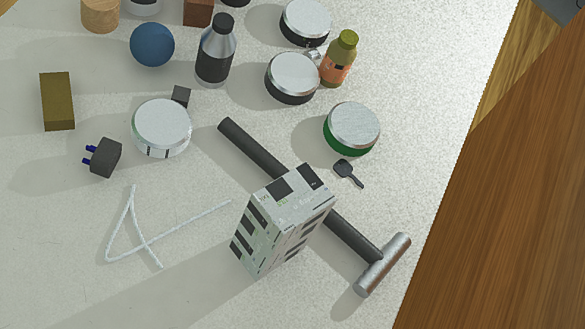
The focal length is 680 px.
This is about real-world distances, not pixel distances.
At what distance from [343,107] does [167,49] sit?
0.278 meters

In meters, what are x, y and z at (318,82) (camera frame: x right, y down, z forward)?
(0.041, -0.128, 1.065)

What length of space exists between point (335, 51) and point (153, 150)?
0.315 meters

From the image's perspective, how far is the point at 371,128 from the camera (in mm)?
1044

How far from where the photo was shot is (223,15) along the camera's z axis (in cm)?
95.6

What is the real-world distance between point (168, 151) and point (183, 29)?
0.242 meters

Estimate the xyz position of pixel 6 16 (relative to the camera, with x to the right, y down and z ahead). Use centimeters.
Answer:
(-42.7, -22.1, 102.1)

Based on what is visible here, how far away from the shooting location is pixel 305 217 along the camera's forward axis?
79.7 centimetres

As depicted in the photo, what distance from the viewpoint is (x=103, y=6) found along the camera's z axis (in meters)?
1.006

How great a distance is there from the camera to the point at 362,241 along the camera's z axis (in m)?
0.956

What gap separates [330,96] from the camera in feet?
3.605

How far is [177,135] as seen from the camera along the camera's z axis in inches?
37.56

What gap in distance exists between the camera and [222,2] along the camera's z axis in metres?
1.138

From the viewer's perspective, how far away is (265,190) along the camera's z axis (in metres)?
0.801

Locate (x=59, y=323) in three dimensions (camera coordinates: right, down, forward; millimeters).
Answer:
(-282, 192, 828)

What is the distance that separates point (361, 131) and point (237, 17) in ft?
0.957

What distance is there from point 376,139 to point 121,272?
42.1cm

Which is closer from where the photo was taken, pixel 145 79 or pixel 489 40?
pixel 145 79

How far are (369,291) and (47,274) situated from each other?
16.43 inches
